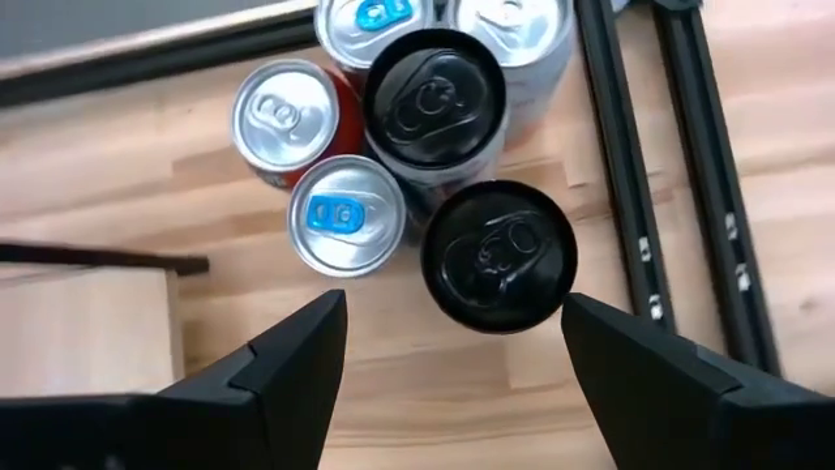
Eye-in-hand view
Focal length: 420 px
If the goal is to widen the gap to the tall can at pixel (523, 28), should the gripper travel up or down in the image? Answer: Down
Which direction in the image, down or up, should the tall can at pixel (523, 28) be moved toward the black-topped can at pixel (500, 242)? Answer: Down
As pictured, is the tall can at pixel (523, 28) to the left or the right of the gripper fingers? Answer: Right
